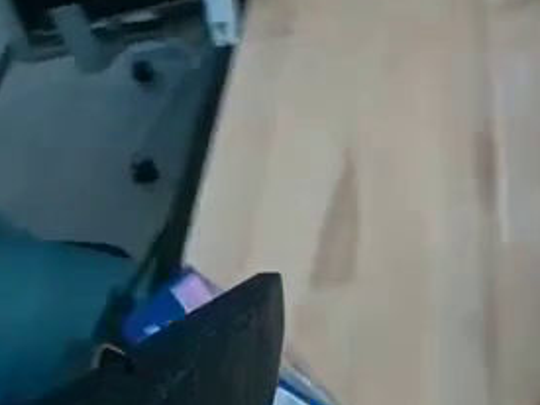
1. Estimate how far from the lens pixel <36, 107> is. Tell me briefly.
Approximately 2199 mm.
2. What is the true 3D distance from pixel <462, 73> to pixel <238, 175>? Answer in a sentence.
My estimate is 189 mm.
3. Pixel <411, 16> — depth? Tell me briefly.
Somewhere near 521 mm.
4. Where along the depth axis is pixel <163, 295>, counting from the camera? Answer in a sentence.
It's about 315 mm away.
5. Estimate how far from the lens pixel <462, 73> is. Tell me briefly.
465 mm from the camera.
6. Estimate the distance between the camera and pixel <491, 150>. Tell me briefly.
Around 420 mm.
